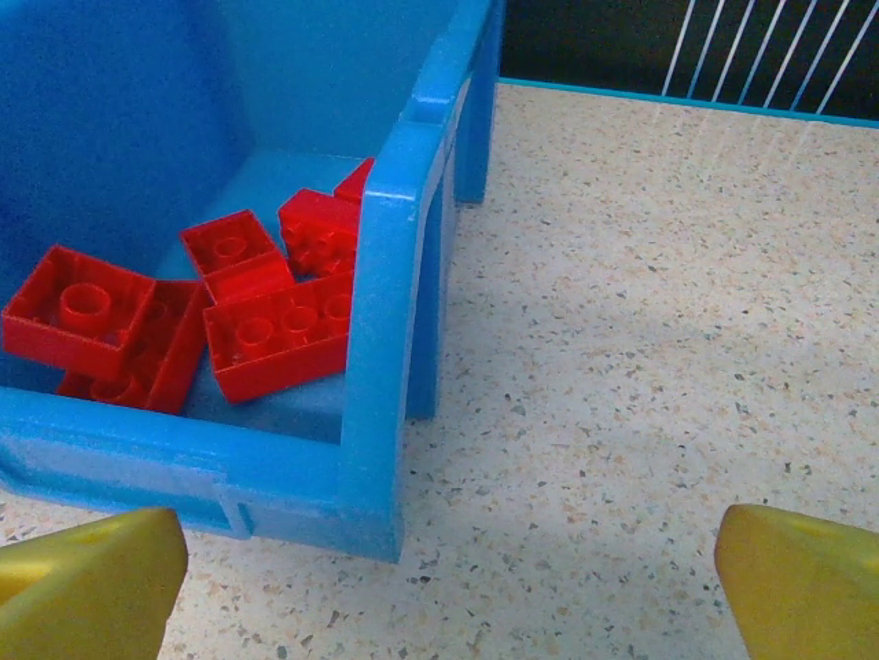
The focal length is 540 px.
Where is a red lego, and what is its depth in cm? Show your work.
Position in the image: (77, 312)
Edges: (57, 366), (93, 257)
Size in the image = sqrt((93 - 57)^2 + (366 - 257)^2) = 115 px
Real size ≈ 3.7 cm
Depth = focal length * real size / size in the image = 540 * 3.7 / 115 = 17.4 cm
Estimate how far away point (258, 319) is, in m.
0.19
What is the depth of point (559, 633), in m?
0.15
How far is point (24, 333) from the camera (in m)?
0.15
